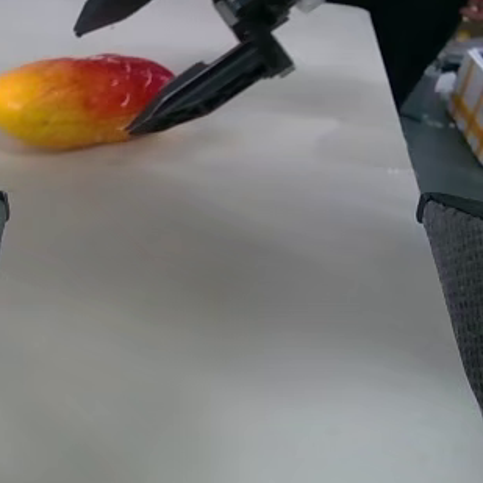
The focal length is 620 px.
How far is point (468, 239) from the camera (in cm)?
8.9
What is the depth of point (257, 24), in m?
0.292
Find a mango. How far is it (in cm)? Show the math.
Pixel: (58, 103)
Edge pixels: (71, 58), (79, 147)
Apparent size = √((79 - 71)² + (147 - 58)²) = 89 px
Real size ≈ 4.8 cm
Depth = focal length × real size / apparent size = 620 × 4.8 / 89 = 33.4 cm
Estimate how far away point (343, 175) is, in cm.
35.3
